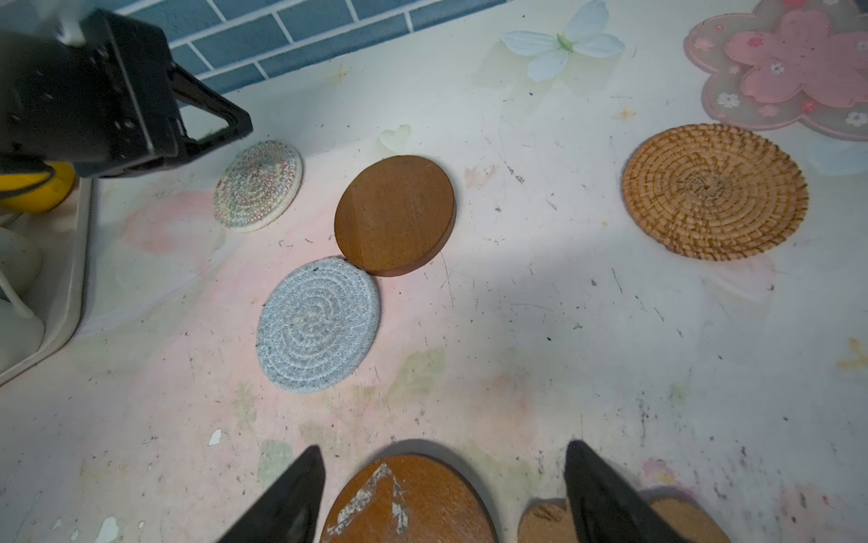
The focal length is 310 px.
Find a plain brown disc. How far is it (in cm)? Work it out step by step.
Position in the image: (394, 214)
Edge pixels: (337, 245), (453, 187)
Span in pixels = sqrt((453 - 337)^2 + (245 - 187)^2) = 130 px
Actual span: about 11.0 cm
Depth = focal length * actual span / span in pixels = 310 * 11.0 / 130 = 26.2 cm
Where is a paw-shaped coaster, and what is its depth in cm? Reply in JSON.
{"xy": [545, 521], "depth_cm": 17.0}
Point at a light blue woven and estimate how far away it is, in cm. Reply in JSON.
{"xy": [319, 324], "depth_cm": 24.9}
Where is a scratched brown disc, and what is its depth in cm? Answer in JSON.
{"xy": [408, 502], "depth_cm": 18.5}
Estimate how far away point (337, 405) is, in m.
0.23
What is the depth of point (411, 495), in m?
0.18
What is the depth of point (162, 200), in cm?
36.0
